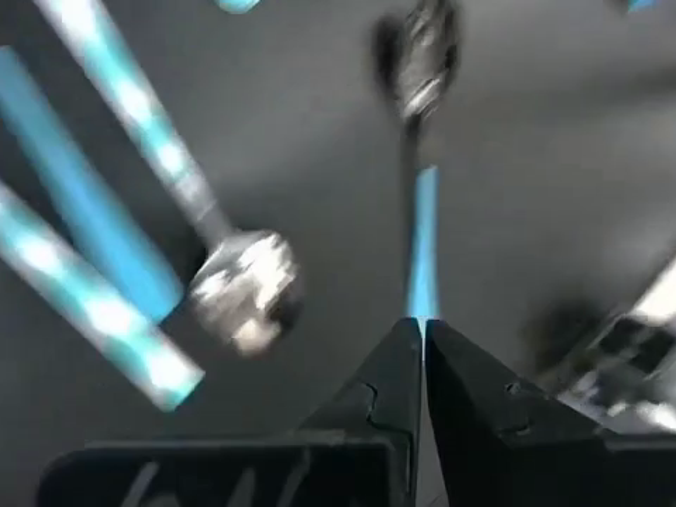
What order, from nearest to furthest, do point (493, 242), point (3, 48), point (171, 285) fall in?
point (3, 48) < point (171, 285) < point (493, 242)

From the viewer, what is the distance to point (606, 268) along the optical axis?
0.949 feet

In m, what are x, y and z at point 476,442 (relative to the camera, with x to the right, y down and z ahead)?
(0.020, 0.028, 0.065)

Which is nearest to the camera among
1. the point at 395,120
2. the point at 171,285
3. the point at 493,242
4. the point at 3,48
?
the point at 3,48

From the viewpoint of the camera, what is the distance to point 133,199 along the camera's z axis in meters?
0.17

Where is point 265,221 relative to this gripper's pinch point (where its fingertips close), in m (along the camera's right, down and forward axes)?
(-0.049, -0.033, 0.080)

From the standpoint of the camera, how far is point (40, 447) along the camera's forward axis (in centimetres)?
16.9

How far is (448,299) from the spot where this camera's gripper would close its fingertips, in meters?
0.13

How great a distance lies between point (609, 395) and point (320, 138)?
0.24m

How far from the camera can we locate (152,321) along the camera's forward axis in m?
0.18

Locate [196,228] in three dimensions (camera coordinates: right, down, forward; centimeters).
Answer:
(-5.3, -0.9, 17.7)

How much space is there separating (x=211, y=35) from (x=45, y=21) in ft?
0.16

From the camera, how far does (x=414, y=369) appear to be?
0.248ft

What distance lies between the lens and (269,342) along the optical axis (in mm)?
196

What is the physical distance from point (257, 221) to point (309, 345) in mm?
61

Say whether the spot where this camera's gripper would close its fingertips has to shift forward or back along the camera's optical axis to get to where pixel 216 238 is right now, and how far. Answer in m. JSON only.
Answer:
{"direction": "forward", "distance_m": 0.073}

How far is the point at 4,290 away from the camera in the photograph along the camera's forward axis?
156mm

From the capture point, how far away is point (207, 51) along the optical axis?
16.8cm

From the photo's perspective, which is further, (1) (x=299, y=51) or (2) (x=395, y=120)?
(2) (x=395, y=120)

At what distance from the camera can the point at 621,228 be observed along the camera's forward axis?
289 millimetres

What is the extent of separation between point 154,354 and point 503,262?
17.9cm

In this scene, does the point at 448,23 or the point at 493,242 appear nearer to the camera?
the point at 448,23

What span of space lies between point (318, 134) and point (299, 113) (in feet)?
0.04

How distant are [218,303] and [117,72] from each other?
8.8cm

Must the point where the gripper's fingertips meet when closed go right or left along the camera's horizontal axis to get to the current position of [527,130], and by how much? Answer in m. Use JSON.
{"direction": "right", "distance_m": 0.082}

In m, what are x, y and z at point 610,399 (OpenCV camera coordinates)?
(0.173, 0.093, 0.272)

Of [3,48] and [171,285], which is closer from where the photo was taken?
[3,48]
